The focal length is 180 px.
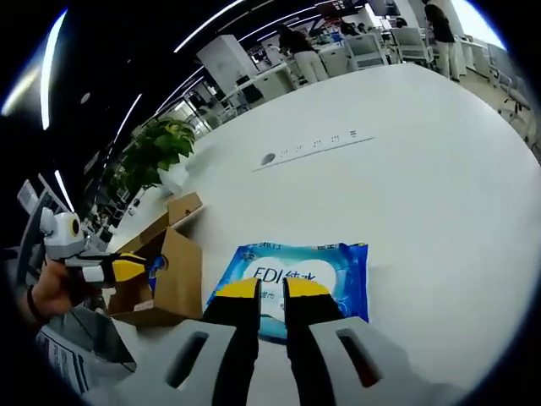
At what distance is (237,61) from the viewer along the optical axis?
3.847 metres

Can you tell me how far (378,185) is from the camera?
0.231 meters

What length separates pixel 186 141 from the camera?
22.77 inches

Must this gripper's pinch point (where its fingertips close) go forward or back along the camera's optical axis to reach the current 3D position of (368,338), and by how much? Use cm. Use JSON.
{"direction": "back", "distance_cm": 8.6}

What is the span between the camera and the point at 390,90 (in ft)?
1.236

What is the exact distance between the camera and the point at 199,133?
16.040 ft

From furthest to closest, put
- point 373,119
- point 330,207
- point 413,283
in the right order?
point 373,119 → point 330,207 → point 413,283

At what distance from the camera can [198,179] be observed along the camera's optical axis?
1.970 feet

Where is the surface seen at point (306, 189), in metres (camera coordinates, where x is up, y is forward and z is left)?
(0.017, 0.301, -0.060)

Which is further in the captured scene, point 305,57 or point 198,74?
point 198,74

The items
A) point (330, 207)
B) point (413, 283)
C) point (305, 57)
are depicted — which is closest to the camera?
point (413, 283)

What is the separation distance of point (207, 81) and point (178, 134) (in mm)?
5590

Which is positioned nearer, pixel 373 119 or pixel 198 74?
pixel 373 119

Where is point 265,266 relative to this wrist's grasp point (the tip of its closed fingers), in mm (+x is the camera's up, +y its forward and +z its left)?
(-22, 69, 18)

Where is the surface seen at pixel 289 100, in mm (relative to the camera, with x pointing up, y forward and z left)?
(436, 694, -80)

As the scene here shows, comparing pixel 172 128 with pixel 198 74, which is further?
pixel 198 74

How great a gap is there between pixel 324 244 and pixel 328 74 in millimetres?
2741

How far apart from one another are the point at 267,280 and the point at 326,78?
8.792ft

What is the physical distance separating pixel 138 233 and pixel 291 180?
2.490 ft

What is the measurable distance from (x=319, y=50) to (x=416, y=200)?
2.751 m

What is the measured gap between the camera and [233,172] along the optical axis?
1.580 feet

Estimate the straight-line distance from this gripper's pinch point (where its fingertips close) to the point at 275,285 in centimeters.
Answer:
5.4

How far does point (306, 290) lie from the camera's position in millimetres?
91

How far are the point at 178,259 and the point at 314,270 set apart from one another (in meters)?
0.225

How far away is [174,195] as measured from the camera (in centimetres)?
64.7

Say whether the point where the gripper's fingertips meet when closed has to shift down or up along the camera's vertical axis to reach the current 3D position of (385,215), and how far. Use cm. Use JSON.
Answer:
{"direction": "up", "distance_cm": 3.5}

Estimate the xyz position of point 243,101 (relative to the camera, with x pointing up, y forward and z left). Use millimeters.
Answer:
(2524, 4041, 703)
